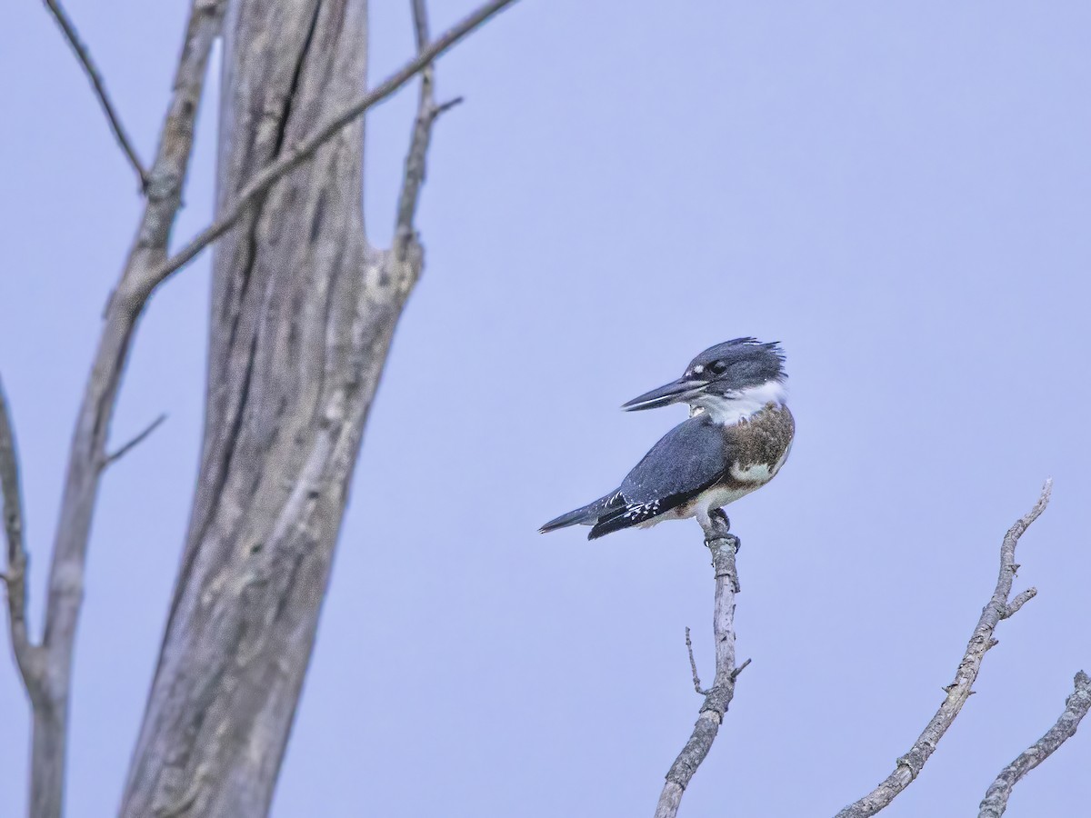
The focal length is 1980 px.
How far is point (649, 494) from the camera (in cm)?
165.1
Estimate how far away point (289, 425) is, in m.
1.085
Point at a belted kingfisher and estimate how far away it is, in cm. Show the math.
Location: (703, 443)
Endpoints: (589, 539), (784, 364)
Size in pixels = sqrt((784 - 589)^2 + (539 - 364)^2) = 262 px
Real size ≈ 22.0 cm
Depth = focal length * real size / size in pixels = 1980 * 22.0 / 262 = 166.3 cm
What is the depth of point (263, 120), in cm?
113.3
